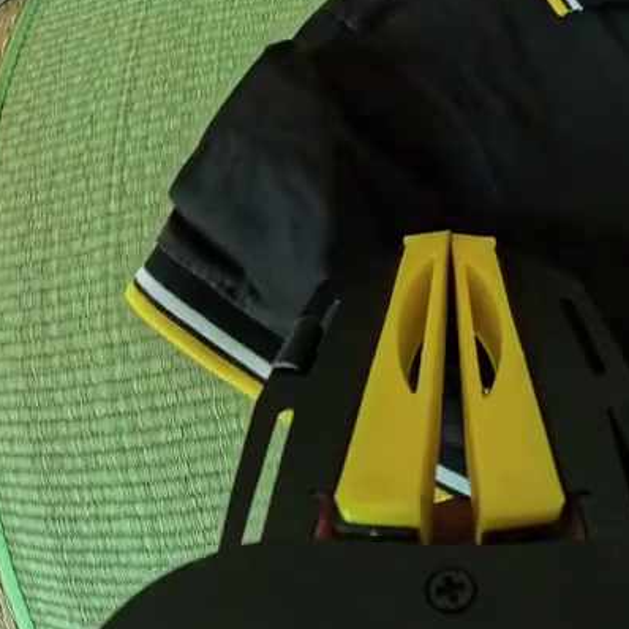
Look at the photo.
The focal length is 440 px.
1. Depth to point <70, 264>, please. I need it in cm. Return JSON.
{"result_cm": 20.0}
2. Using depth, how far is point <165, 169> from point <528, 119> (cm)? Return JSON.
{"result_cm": 17.1}
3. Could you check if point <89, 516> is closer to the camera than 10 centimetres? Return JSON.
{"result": false}
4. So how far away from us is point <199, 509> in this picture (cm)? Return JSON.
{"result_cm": 18.1}
